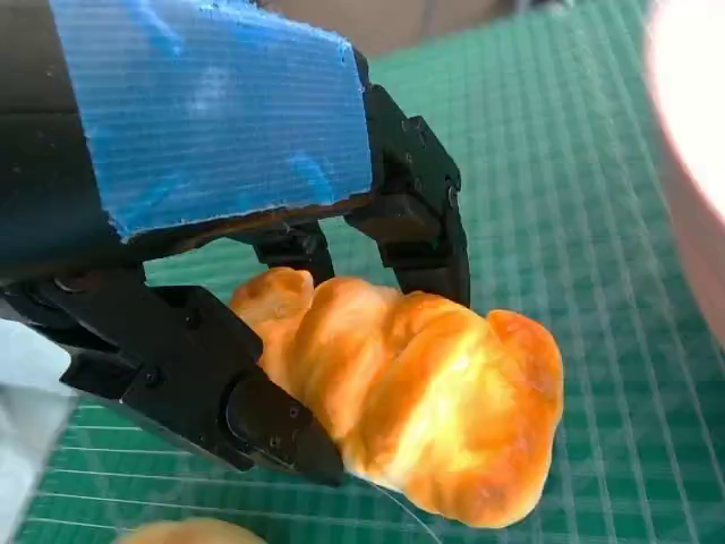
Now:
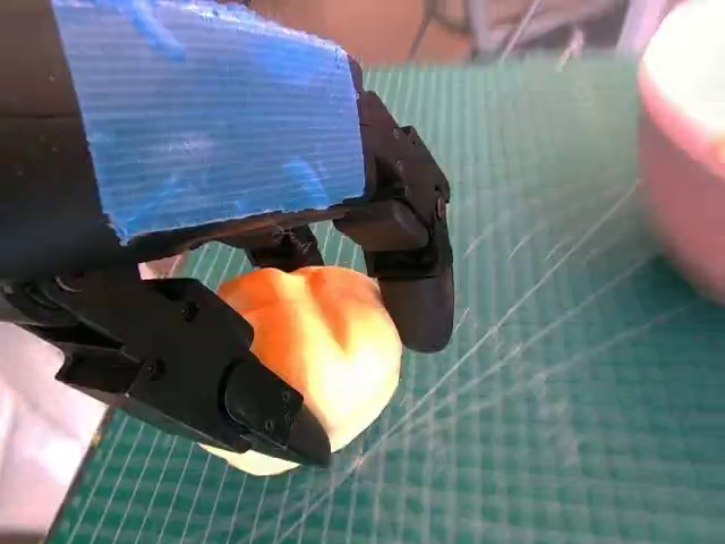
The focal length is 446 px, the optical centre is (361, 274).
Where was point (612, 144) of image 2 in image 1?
[637, 140]
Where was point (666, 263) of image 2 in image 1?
out of view
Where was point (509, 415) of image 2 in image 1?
out of view
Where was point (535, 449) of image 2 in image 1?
out of view
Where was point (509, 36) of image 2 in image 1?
out of view
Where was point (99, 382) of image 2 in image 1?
on the gripper
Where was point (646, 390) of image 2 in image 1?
out of view
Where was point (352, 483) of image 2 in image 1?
out of view
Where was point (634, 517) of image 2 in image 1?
out of view
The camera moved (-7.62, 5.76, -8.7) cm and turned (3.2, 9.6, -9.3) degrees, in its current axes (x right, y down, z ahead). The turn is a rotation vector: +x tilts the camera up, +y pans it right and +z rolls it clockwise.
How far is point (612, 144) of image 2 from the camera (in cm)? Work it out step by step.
In image 1: (637, 140)
Lens distortion: small
Corrected for the turn = (637, 140) rotated by (-3.2, -9.6, 9.3) degrees = (554, 213)
Parallax in y = 213 - 144 = 69 px
Pixels from centre = 213 - 274 = -61 px
Depth = (focal length · move down - pixels from centre · move ahead) / parallax = (446 · 5.76 - (-61) · (-8.7)) / 69 = (2568.96 - 530.7) / 69 = 2038.26 / 69 = 29.5 cm
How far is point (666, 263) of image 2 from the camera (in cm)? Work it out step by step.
In image 1: out of view, so can't triangulate
Estimated depth ≈ 22.9 cm
